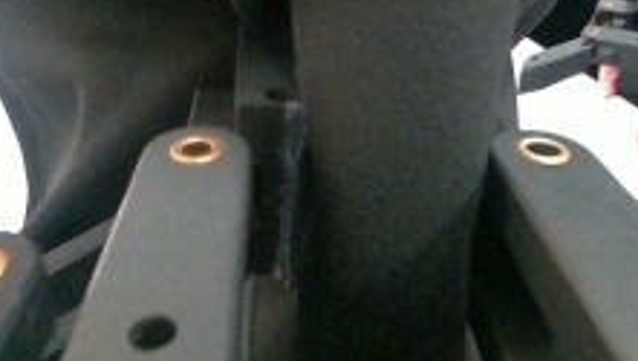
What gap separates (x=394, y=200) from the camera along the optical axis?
80 millimetres

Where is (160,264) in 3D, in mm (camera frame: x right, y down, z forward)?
(-16, 8, 63)

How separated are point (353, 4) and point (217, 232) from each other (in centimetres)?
3.4

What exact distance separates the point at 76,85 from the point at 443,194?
83mm

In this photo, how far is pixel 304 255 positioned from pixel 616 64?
0.987ft

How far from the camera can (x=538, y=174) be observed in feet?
0.260

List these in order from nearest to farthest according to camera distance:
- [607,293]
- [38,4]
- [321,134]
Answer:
[607,293] → [321,134] → [38,4]

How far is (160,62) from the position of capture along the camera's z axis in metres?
0.115

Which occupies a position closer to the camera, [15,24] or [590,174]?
[590,174]

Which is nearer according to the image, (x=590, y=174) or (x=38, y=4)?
(x=590, y=174)

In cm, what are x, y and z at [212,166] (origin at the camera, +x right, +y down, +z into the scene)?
(-1.3, -0.2, 7.7)

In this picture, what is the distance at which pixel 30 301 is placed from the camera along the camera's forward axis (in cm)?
6.2

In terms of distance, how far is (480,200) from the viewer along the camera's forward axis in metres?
0.087

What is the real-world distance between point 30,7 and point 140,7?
2.9cm

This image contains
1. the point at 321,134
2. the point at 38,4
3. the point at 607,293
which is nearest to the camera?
the point at 607,293

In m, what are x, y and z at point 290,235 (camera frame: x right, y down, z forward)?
(-0.004, 0.008, 0.089)

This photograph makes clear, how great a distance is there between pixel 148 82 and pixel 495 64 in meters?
0.067

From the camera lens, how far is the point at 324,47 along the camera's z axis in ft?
0.265

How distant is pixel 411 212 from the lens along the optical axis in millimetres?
80

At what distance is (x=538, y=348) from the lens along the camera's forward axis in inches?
3.00

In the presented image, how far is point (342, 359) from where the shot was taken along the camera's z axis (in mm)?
85

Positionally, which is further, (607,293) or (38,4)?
(38,4)
